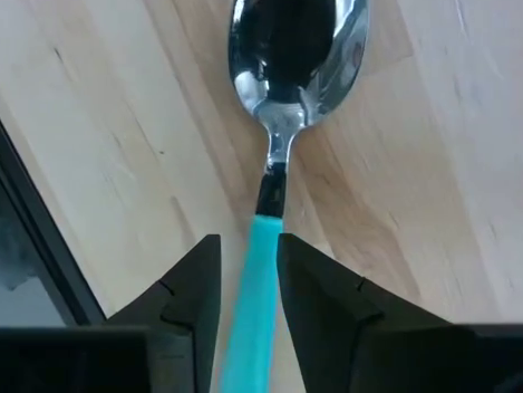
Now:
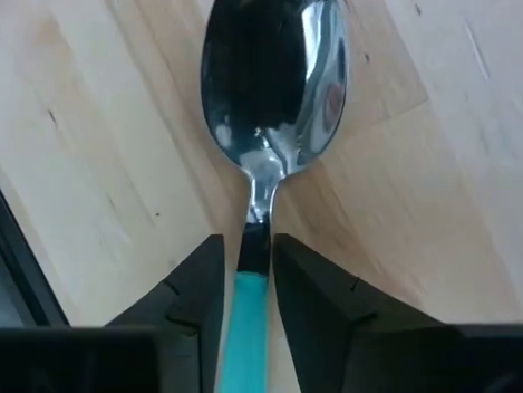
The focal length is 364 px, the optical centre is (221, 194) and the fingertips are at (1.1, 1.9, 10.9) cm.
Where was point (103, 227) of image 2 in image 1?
[106, 163]
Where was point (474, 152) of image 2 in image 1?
[449, 106]
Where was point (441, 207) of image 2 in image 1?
[417, 154]
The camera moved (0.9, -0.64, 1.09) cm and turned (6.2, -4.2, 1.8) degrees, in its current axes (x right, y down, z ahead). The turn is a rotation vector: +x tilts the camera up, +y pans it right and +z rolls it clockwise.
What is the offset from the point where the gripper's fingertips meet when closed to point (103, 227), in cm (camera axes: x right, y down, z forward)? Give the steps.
Match in image 1: (106, 163)
Lens distortion: small
Corrected for the turn = (106, 163) rotated by (-6.2, 4.2, -1.8) degrees = (135, 206)
Parallax in x = 135 - 103 = 32 px
Pixels from centre = 135 - 221 = -86 px
Depth = (focal length * move right - pixels from centre * move ahead) / parallax = (364 * 0.9 - (-86) * 1.09) / 32 = (327.6 - (-93.74)) / 32 = 421.34 / 32 = 13.2 cm
Right of the camera = (x - centre x) * depth / focal length = (103 - 221) * 13.2 / 364 = -4.3 cm
Down from the camera = (y - centre y) * depth / focal length = (227 - 194) * 13.2 / 364 = 1.2 cm
Offset = (right, down, depth) - fingertips = (-4.3, 1.2, 13.2) - (1.1, 1.9, 10.9) = (-5.4, -0.7, 2.3) cm
Between the fingers? no
